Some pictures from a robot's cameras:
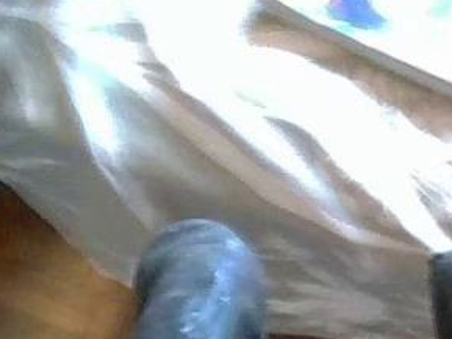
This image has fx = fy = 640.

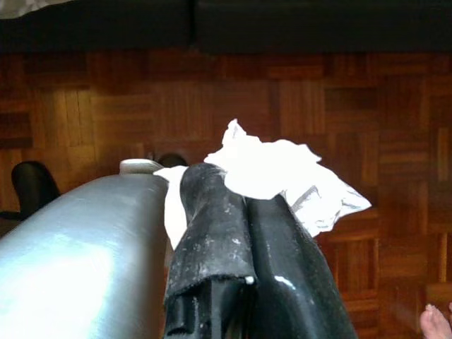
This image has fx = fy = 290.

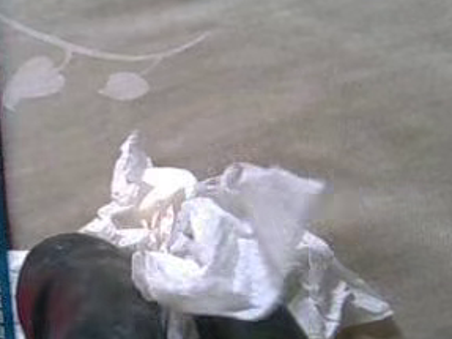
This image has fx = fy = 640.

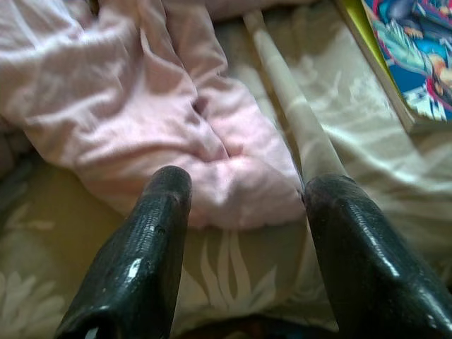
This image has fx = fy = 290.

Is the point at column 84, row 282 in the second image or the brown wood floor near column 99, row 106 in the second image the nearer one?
The closer one is the point at column 84, row 282 in the second image.
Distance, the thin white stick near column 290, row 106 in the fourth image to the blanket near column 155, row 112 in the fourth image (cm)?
Roughly 10.9 cm.
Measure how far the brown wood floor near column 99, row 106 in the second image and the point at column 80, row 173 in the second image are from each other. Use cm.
The distance is about 16.3 cm.
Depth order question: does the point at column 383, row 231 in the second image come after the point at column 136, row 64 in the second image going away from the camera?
Yes
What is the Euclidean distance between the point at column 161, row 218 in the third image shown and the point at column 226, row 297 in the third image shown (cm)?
The distance is about 5.4 cm.
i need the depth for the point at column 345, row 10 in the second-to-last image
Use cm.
Maybe 14.1 cm.
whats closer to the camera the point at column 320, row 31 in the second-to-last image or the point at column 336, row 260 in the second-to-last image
The closer one is the point at column 336, row 260 in the second-to-last image.
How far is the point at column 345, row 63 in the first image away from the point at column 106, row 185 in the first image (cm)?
I'd say 15.1 cm.
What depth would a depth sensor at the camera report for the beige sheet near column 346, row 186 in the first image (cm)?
It's roughly 30.5 cm from the lens.
